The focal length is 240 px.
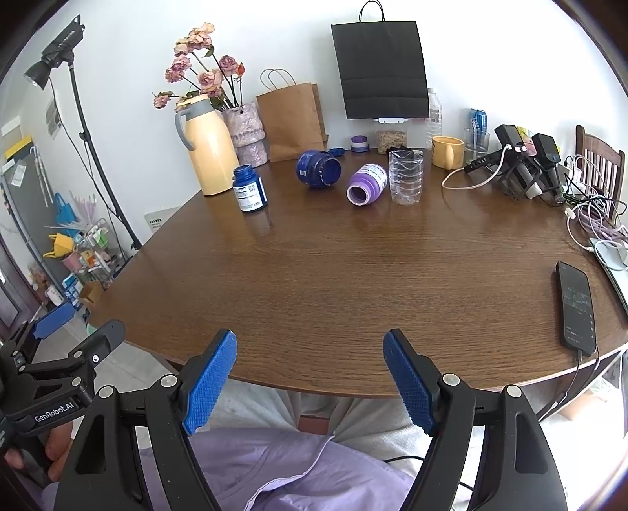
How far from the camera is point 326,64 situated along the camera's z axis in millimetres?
587

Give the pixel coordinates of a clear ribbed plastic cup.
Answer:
[406, 176]

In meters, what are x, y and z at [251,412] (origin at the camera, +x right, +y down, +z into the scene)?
(-0.097, 0.239, 0.333)

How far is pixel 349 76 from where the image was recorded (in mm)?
530

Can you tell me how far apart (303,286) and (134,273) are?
40.2cm

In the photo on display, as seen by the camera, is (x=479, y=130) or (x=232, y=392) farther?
(x=479, y=130)

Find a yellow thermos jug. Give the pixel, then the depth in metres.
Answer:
[209,145], 0.576 metres

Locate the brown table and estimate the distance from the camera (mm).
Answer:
(353, 275), 313 mm

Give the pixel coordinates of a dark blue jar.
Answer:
(318, 168)

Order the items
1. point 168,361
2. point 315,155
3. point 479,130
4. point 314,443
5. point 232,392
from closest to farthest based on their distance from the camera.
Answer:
point 314,443 → point 168,361 → point 232,392 → point 315,155 → point 479,130

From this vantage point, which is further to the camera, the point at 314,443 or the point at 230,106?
the point at 230,106

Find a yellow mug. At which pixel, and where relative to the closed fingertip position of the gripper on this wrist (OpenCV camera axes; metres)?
(447, 151), offset (0.344, -0.324, 0.360)

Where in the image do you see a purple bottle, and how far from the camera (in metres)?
(367, 183), 0.406 metres

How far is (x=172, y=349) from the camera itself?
10.58 inches

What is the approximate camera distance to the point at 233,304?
0.313 meters

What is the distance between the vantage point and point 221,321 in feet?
0.964

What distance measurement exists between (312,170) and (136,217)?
1.380 metres

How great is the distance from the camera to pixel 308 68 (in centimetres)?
60.5

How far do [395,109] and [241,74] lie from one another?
17.76 inches

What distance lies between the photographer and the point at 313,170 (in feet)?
1.603

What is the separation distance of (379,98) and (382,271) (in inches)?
21.88

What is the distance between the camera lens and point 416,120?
24.57 inches

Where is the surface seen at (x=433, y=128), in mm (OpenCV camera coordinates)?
(398, -447, 618)
